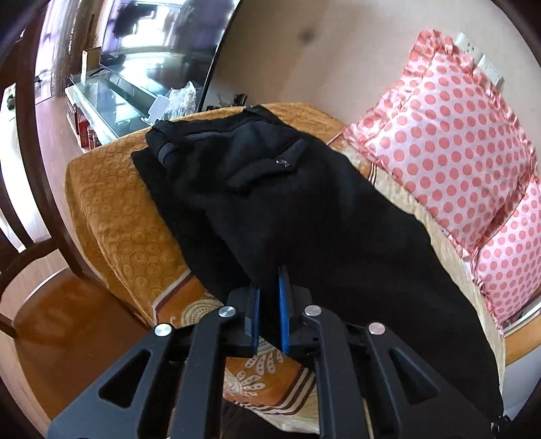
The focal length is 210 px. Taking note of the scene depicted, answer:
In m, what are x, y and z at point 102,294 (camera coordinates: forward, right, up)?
(0.322, -0.363, -0.160)

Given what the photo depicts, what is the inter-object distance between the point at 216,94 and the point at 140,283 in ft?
2.592

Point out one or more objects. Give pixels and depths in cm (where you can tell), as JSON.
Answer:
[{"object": "dark wooden chair", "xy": [66, 248]}, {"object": "orange patterned cover", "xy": [115, 209], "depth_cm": 12.2}, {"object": "glass cabinet", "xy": [112, 94]}]

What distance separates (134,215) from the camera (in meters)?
0.127

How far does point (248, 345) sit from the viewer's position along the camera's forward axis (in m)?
0.065

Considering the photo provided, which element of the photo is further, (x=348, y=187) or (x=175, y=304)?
(x=348, y=187)

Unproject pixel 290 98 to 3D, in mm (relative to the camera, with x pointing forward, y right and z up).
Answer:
(579, 67, 393)

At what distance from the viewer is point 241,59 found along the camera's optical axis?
56.8 cm

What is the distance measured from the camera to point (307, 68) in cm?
49.9

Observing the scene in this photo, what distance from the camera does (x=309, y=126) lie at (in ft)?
1.244

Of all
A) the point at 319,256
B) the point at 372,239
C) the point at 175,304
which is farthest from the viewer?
the point at 372,239

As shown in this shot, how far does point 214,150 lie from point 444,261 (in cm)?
43.6

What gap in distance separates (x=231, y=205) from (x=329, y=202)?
9.6 cm

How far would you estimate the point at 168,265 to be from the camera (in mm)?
119

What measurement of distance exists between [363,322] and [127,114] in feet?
3.348

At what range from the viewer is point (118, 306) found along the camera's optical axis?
329 millimetres

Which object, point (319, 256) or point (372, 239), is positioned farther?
point (372, 239)

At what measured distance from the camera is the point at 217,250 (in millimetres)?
129
